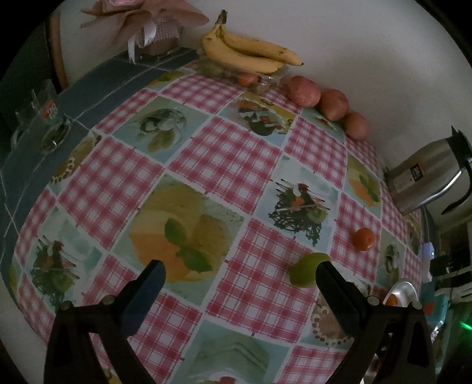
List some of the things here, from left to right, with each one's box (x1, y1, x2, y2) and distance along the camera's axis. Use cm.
clear plastic container: [196, 55, 288, 95]; 30.1 cm
green fruit: [199, 59, 224, 78]; 29.4 cm
orange tomato: [237, 73, 258, 87]; 30.3 cm
red potato: [286, 76, 321, 107]; 30.4 cm
green fruit: [288, 253, 330, 287]; 18.1 cm
green fruit: [307, 208, 328, 224]; 24.3 cm
red potato: [318, 89, 349, 121]; 32.0 cm
red potato: [343, 112, 370, 141]; 32.4 cm
orange tomato: [351, 228, 375, 251]; 22.2 cm

